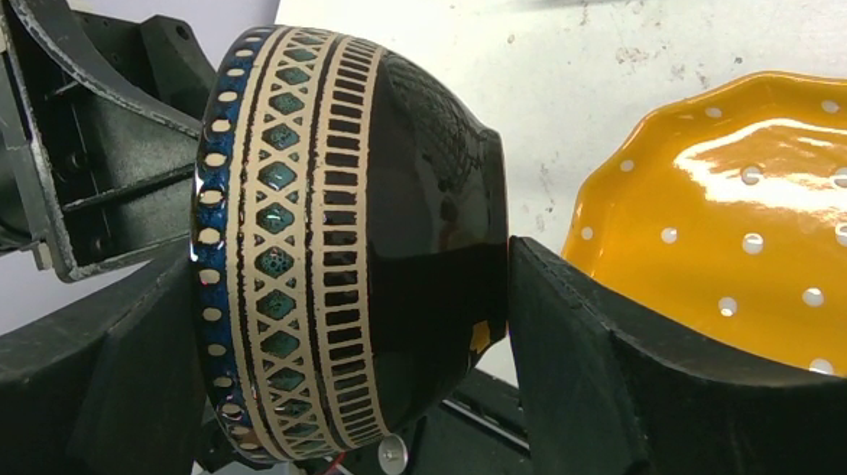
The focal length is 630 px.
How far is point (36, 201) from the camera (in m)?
0.207
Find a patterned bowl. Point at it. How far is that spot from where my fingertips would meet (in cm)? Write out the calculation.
Where the fingertips would meet: at (364, 244), depth ≈ 14.9 cm
Patterned bowl: at (349, 234), depth ≈ 11.7 cm
Forward = object depth - fingertip depth = 11.7 - 14.9 = -3.2 cm
Right of the fingertips ≈ -0.2 cm
Down from the fingertips ≈ -0.6 cm
Total distance = √(forward² + right² + down²) = √((-3.2)² + (-0.2)² + (-0.6)²) = 3.3 cm
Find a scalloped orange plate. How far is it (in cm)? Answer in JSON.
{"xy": [784, 215], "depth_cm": 27.3}
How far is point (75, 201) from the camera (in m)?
0.206
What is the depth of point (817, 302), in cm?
25.8
